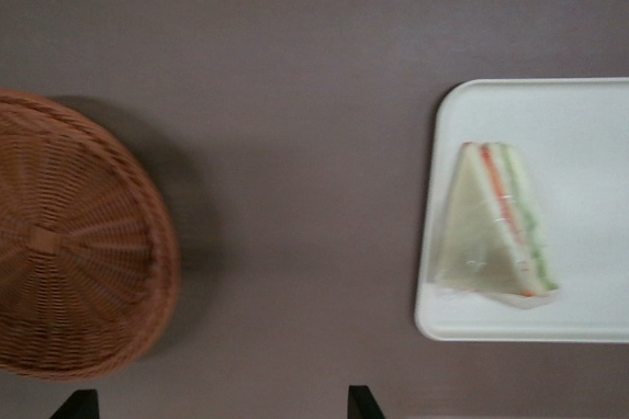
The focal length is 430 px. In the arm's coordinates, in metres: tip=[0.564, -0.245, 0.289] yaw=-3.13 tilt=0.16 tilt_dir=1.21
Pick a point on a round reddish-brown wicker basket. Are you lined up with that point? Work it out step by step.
Round reddish-brown wicker basket: pixel (54, 258)
Where the gripper would land: (283, 214)
Gap right in the picture ≈ -0.242 m
Gap up in the picture ≈ -0.045 m
Picture right, in the arm's axes = (cos(yaw), sin(yaw)) = (cos(-3.13), sin(-3.13)) = (-1.000, -0.012)
Picture up, in the arm's axes = (-sin(yaw), cos(yaw)) = (0.012, -1.000)
Move = gap right × picture right + gap up × picture up = -0.242 × (-1.000, -0.012) + (-0.045) × (0.012, -1.000) = (0.241, 0.048) m
Goal = tip + move = (0.564, -0.245) + (0.241, 0.048) = (0.805, -0.197) m
Distance to move = √(0.241² + 0.048²) = 0.246 m
Lined up (within 0.02 m)? 0.246 ≥ 0.02, so no
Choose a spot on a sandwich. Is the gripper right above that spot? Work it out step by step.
Sandwich: pixel (493, 247)
Where the gripper would land: (283, 214)
Gap right in the picture ≈ 0.211 m
Gap up in the picture ≈ -0.030 m
Picture right, in the arm's axes = (cos(yaw), sin(yaw)) = (cos(-3.13), sin(-3.13)) = (-1.000, -0.012)
Picture up, in the arm's axes = (-sin(yaw), cos(yaw)) = (0.012, -1.000)
Move = gap right × picture right + gap up × picture up = 0.211 × (-1.000, -0.012) + (-0.030) × (0.012, -1.000) = (-0.211, 0.027) m
Goal = tip + move = (0.564, -0.245) + (-0.211, 0.027) = (0.353, -0.218) m
Distance to move = √((-0.211)² + 0.027²) = 0.213 m
Lined up (within 0.02 m)? 0.213 ≥ 0.02, so no
